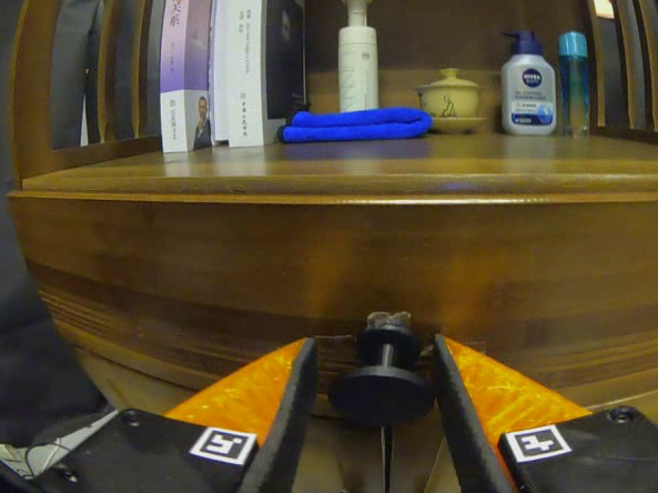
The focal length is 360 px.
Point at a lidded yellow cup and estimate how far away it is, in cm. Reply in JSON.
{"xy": [449, 99], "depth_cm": 37.4}
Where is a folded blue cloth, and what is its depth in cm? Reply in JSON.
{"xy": [356, 124], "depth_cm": 32.6}
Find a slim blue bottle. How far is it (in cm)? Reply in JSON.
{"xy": [574, 80], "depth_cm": 35.7}
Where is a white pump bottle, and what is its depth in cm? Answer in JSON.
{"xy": [357, 58], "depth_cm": 36.3}
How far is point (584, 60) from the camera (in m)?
0.346
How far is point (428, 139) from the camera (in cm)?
31.7
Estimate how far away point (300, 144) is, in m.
0.304
